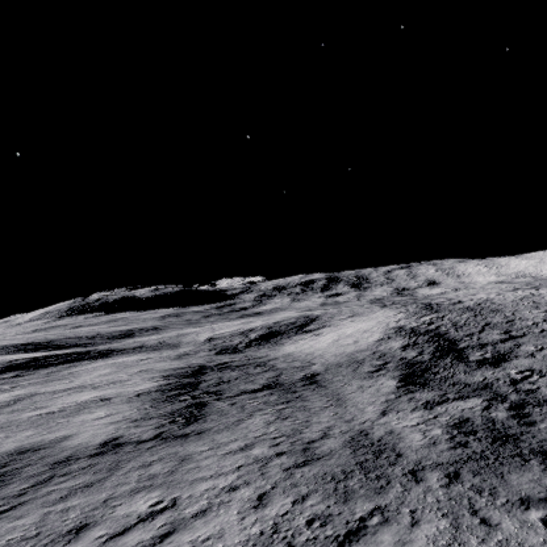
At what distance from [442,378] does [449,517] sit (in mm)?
14960

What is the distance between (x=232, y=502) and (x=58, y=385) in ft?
72.1

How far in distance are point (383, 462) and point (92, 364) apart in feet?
106

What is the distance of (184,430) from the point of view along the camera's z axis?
16206 millimetres

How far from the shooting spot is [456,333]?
32.6 metres

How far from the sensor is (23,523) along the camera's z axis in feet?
32.6

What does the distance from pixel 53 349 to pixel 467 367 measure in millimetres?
61680

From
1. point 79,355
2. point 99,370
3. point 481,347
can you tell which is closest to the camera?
point 481,347

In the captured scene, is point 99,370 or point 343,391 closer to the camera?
point 343,391

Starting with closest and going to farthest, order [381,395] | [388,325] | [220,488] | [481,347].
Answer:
[220,488] → [381,395] → [481,347] → [388,325]

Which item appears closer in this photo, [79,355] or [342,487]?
[342,487]

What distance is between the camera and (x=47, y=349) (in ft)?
215

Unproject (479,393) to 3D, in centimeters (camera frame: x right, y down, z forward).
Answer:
(981, 583, 1876)

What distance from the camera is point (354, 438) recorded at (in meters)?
13.8

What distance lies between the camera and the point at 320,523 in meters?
8.43

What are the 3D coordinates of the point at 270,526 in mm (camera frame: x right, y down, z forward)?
(-63, 5537, 8549)

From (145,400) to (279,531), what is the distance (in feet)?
48.8

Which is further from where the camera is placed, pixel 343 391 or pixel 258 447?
pixel 343 391

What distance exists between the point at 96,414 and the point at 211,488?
1104cm

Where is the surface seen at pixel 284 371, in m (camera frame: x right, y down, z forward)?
(0.79, 6.54, 26.60)

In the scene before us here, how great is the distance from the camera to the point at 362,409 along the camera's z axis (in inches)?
694

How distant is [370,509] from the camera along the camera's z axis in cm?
886

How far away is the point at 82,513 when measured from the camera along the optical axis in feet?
33.3
